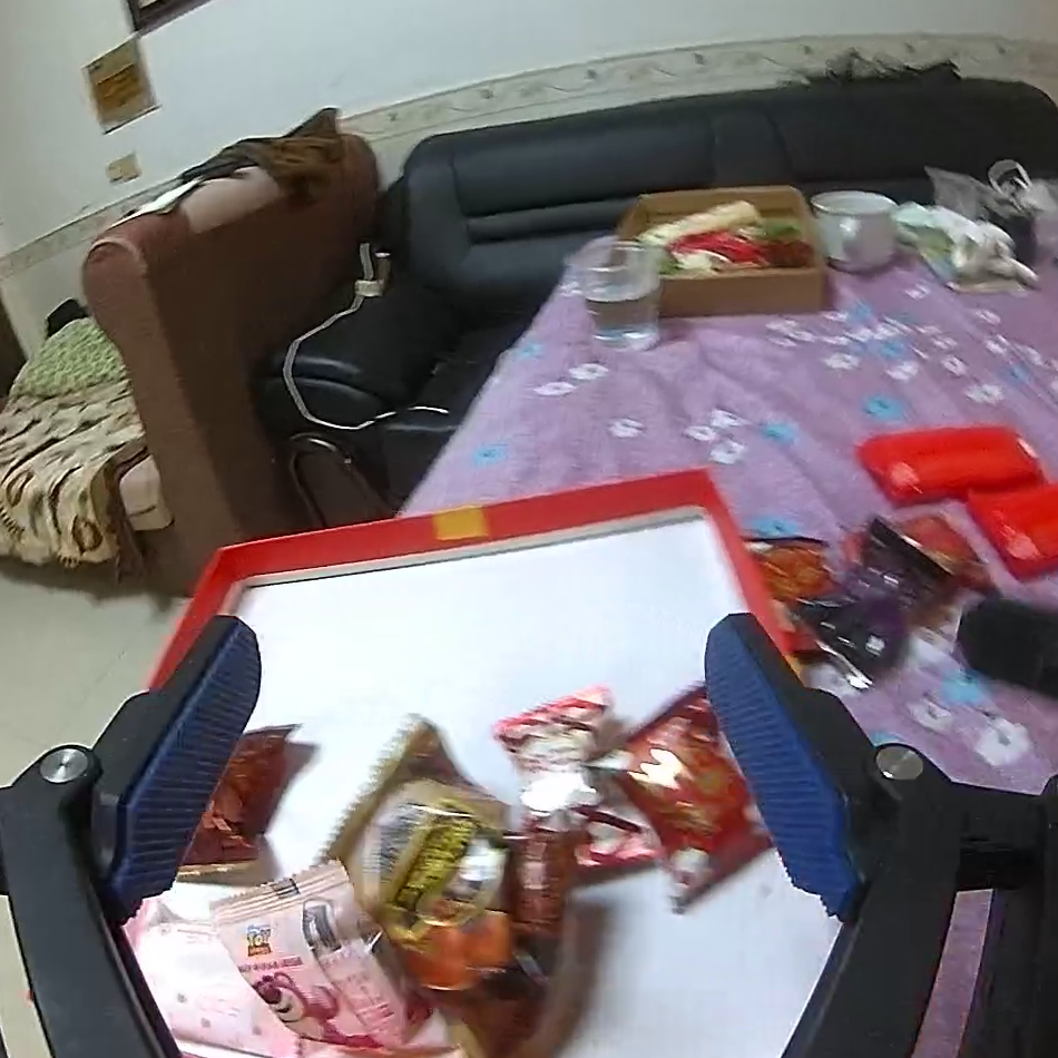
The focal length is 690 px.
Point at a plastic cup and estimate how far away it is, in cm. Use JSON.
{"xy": [621, 293], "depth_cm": 52.4}
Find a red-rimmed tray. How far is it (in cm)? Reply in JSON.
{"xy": [449, 538], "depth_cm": 34.0}
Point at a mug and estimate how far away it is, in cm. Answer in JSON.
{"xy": [855, 226], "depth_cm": 54.8}
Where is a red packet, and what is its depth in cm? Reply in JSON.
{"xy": [694, 789], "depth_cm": 17.7}
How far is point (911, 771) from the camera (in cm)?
6.6
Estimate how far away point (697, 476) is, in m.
0.317
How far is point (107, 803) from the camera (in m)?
0.064
